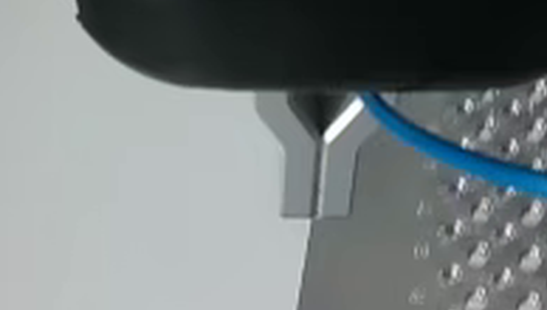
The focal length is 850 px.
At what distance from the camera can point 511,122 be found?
1.238 ft

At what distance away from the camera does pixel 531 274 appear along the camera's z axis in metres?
0.345

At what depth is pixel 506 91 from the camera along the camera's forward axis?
385mm

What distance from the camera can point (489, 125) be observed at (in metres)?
0.379

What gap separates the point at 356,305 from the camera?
1.167 feet

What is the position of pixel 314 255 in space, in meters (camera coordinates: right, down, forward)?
(0.018, 0.043, 0.370)

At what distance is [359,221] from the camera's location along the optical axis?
37.3 cm

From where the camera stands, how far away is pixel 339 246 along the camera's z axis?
0.369m

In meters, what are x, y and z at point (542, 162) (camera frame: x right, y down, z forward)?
(0.114, 0.003, 0.366)

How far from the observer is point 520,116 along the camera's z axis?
378mm

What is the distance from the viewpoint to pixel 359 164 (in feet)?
1.264
